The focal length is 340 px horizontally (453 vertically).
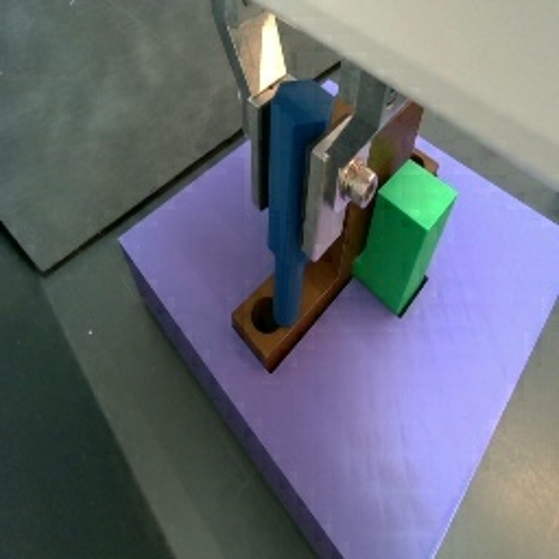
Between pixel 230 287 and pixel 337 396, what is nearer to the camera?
pixel 337 396

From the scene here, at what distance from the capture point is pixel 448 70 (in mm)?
64

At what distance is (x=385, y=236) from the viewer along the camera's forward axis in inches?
7.35

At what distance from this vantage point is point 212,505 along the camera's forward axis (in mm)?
207

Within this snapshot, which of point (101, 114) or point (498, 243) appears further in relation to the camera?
point (101, 114)

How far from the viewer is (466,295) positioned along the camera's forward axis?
21.3cm

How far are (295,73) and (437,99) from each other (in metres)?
0.382

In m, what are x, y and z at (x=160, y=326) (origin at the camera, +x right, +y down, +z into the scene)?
(-0.088, 0.026, 0.268)

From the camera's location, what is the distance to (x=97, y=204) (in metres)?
0.307

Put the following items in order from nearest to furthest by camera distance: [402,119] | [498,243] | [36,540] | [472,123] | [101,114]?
[472,123] → [36,540] → [402,119] → [498,243] → [101,114]

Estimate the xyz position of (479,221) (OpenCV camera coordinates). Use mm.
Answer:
(148, -32, 243)

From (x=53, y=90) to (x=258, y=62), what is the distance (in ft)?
0.834

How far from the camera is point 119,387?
24.5cm

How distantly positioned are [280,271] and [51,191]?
0.238 meters

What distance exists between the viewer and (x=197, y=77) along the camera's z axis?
1.153ft

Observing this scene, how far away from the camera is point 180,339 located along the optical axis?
0.737ft

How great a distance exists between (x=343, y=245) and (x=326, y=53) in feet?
1.052

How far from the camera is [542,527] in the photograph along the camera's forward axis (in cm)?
20.0

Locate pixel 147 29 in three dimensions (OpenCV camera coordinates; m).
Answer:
(-0.120, -0.182, 0.325)

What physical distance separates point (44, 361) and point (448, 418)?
239 millimetres

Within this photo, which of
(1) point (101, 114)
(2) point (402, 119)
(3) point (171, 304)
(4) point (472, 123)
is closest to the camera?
(4) point (472, 123)

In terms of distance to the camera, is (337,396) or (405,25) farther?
(337,396)

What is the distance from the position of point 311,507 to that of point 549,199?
33.5cm
